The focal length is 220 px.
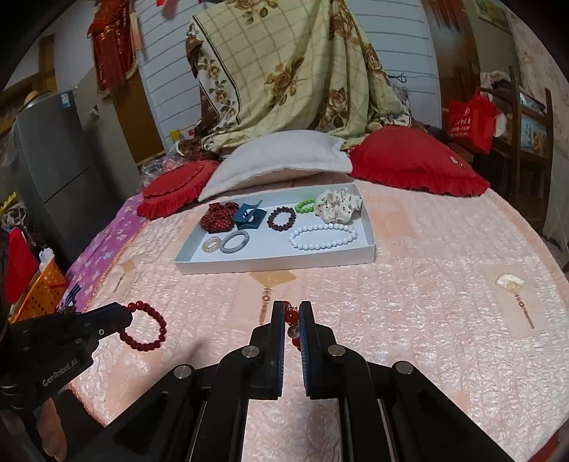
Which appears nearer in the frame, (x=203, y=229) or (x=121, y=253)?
(x=203, y=229)

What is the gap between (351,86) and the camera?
2.539 feet

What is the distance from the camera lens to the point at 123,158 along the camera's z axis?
1.270 meters

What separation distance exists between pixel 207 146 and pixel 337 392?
113.4cm

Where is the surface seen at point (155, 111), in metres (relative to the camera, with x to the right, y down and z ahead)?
(-0.867, -0.940, 1.039)

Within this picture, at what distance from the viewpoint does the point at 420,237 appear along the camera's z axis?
0.318 m

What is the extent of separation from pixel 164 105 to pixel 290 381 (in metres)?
1.576

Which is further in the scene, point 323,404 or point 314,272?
point 314,272

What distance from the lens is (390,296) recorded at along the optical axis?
0.254 m

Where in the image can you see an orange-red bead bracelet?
(293, 320)

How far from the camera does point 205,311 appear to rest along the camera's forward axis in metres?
0.300

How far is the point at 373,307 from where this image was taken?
0.816 feet

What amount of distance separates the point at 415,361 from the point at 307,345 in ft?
0.600

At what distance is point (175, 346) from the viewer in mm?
259

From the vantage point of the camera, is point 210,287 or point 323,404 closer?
point 323,404

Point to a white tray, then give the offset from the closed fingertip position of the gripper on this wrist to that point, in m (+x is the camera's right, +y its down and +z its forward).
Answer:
(277, 261), offset (-0.014, -0.023, 0.190)

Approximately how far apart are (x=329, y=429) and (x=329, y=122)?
1.103m

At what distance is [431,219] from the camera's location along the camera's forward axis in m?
0.345

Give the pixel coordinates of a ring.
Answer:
(147, 330)

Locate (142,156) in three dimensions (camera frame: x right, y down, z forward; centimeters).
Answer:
(-105.7, -70.4, 124.8)
